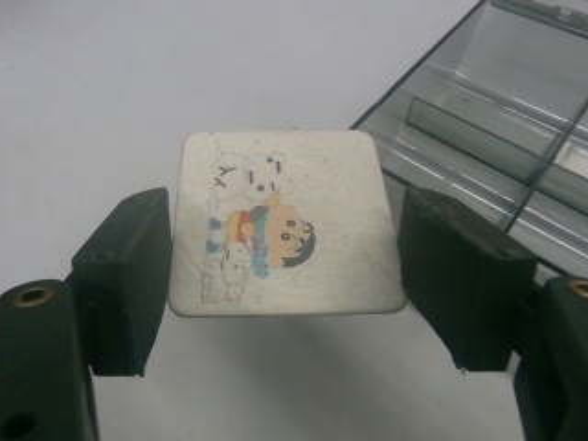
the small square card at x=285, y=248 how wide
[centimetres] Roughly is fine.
5
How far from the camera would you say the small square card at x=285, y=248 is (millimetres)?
91
